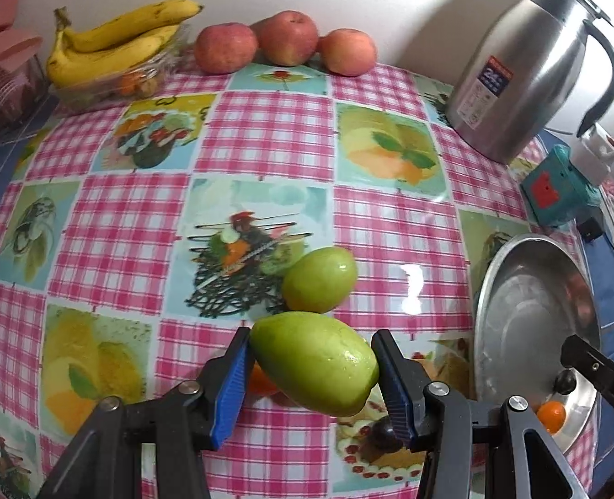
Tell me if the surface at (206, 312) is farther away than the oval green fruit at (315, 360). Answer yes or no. yes
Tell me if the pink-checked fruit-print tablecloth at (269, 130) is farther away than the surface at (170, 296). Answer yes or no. yes
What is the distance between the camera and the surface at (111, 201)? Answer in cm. About 20.8 cm.
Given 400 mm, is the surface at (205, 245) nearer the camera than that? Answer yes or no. yes
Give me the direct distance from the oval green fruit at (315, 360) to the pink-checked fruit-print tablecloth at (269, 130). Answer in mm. Close to 226 mm.
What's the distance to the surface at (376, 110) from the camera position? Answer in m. The depth is 0.291 m.
